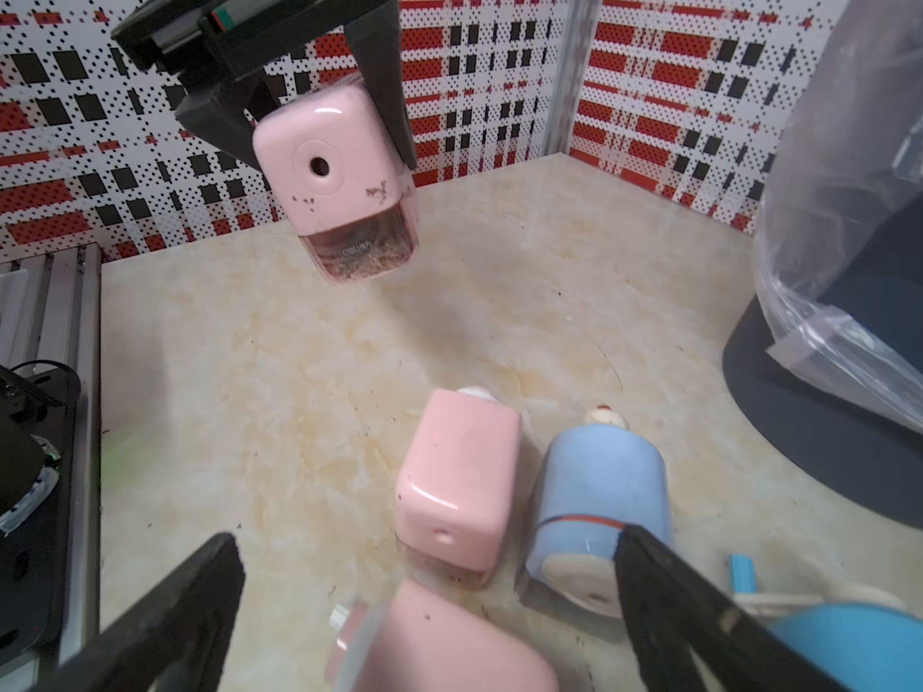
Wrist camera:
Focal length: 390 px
the pink sharpener near 456,477 left/right of gripper = right
the pink sharpener near 456,477 distance along gripper axis = 7.0 cm
